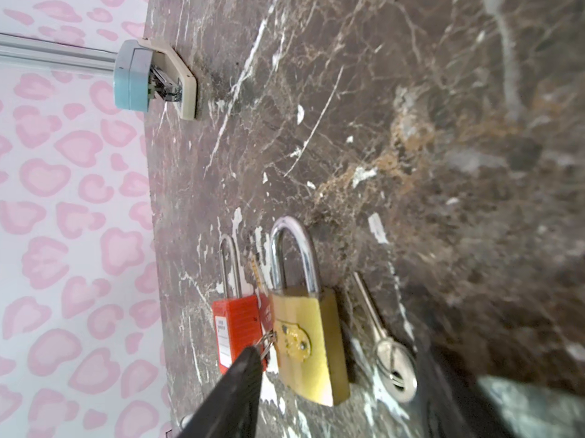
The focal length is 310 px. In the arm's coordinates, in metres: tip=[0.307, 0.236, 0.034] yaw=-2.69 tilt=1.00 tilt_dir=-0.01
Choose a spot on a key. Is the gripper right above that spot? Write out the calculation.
Key: at (396, 363)
Going straight down, the gripper lands at: (391, 336)
Gap right in the picture ≈ 0.002 m
Gap up in the picture ≈ -0.008 m
Picture right, in the arm's axes = (cos(yaw), sin(yaw)) = (cos(-2.69), sin(-2.69)) = (-0.900, -0.436)
Picture up, in the arm's axes = (-sin(yaw), cos(yaw)) = (0.436, -0.900)
Move = gap right × picture right + gap up × picture up = 0.002 × (-0.900, -0.436) + (-0.008) × (0.436, -0.900) = (-0.005, 0.006) m
New position = tip + move = (0.307, 0.236) + (-0.005, 0.006) = (0.302, 0.242) m
Length of the move = √((-0.005)² + 0.006²) = 0.008 m
Lined up (within 0.02 m)? 0.008 < 0.02, so yes
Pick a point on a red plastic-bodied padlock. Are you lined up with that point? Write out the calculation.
Red plastic-bodied padlock: at (237, 315)
Going straight down, the gripper lands at: (391, 336)
Gap right in the picture ≈ -0.117 m
Gap up in the picture ≈ -0.033 m (measured parallel to the ground, though from here the point appears above the landing spot)
Picture right, in the arm's axes = (cos(yaw), sin(yaw)) = (cos(-2.69), sin(-2.69)) = (-0.900, -0.436)
Picture up, in the arm's axes = (-sin(yaw), cos(yaw)) = (0.436, -0.900)
Move = gap right × picture right + gap up × picture up = -0.117 × (-0.900, -0.436) + (-0.033) × (0.436, -0.900) = (0.091, 0.081) m
New position = tip + move = (0.307, 0.236) + (0.091, 0.081) = (0.398, 0.317) m
Length of the move = √(0.091² + 0.081²) = 0.122 m
Lined up (within 0.02 m)? 0.122 ≥ 0.02, so no
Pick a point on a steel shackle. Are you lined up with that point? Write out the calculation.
Steel shackle: at (286, 224)
Going straight down, the gripper lands at: (391, 336)
Gap right in the picture ≈ -0.054 m
Gap up in the picture ≈ 0.031 m
Picture right, in the arm's axes = (cos(yaw), sin(yaw)) = (cos(-2.69), sin(-2.69)) = (-0.900, -0.436)
Picture up, in the arm's axes = (-sin(yaw), cos(yaw)) = (0.436, -0.900)
Move = gap right × picture right + gap up × picture up = -0.054 × (-0.900, -0.436) + 0.031 × (0.436, -0.900) = (0.062, -0.004) m
New position = tip + move = (0.307, 0.236) + (0.062, -0.004) = (0.369, 0.232) m
Length of the move = √(0.062² + (-0.004)²) = 0.062 m
Lined up (within 0.02 m)? 0.062 ≥ 0.02, so no
